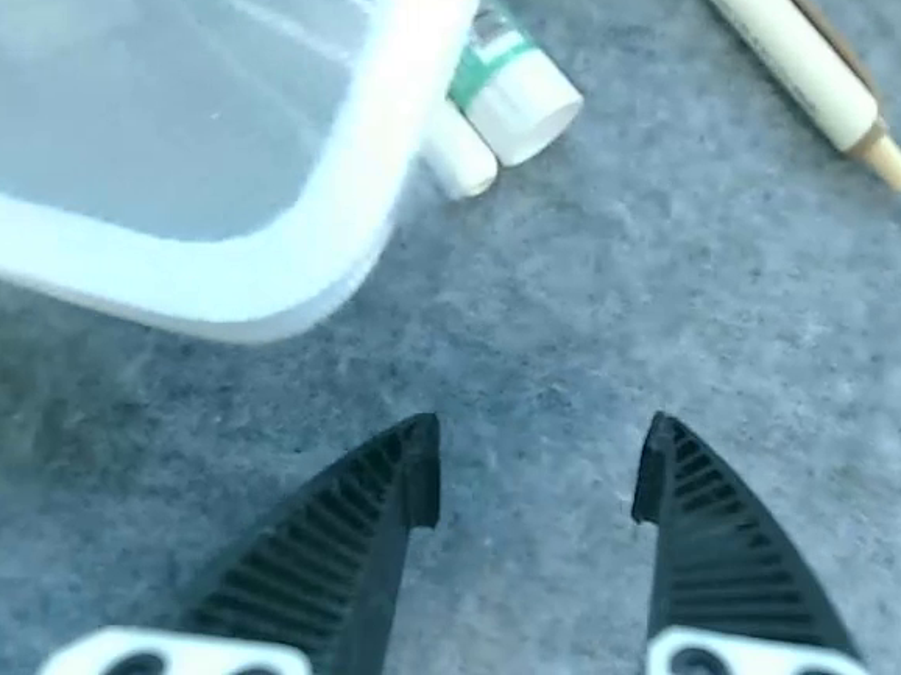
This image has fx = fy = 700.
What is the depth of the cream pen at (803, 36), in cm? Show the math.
Physical span ≈ 1.5 cm
Endpoints: (765, 68), (824, 19)
Apparent span = sqrt((824 - 765)^2 + (68 - 19)^2) = 77 px
Depth = focal length * physical span / apparent span = 700 * 1.5 / 77 = 13.6 cm
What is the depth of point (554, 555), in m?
0.13
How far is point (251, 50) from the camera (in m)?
0.14
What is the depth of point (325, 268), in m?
0.09
